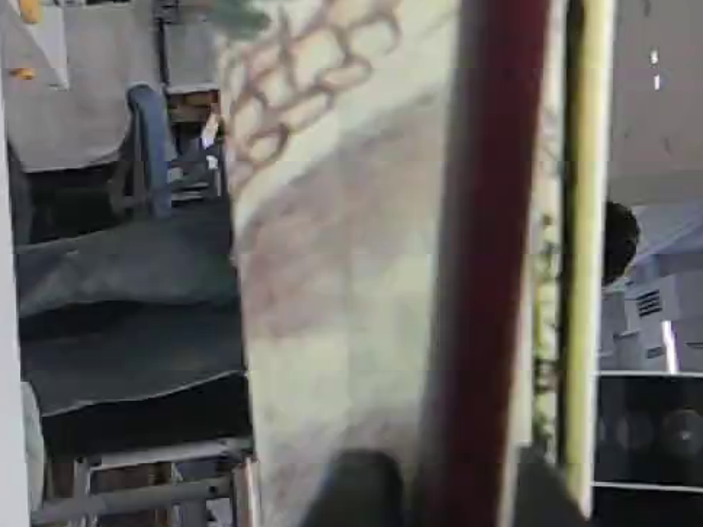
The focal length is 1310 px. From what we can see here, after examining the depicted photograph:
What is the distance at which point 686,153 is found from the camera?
5455 millimetres

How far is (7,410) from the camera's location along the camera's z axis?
61.8 cm

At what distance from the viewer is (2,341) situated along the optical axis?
2.020 ft

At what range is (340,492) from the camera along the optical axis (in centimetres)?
10.6

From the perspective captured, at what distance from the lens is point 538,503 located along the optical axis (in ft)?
0.339
